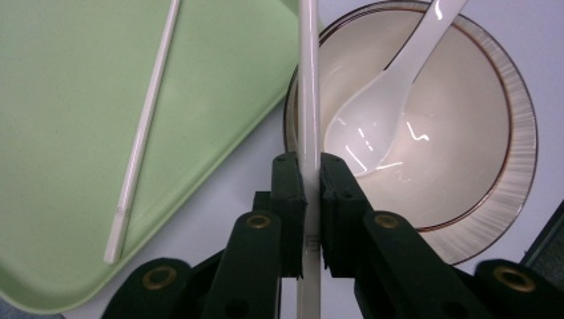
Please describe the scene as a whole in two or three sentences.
A pale green tray with a thin white stick lying on it occupies the left side of the scene, and a light-coloured bowl containing a white spoon is on the right. In the centre, the dark jaws of a gripper grasp another thin white stick. The items rest on a pale surface.
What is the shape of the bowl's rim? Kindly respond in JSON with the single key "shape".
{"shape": "circular"}
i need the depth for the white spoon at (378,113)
About 17.9 centimetres from the camera.
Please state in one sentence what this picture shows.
The picture shows a dark gripper holding a slender white stick above a table bearing a green tray and a bowl with a white spoon in it.
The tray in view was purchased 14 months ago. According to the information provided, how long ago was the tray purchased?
The tray was purchased 14 months ago.
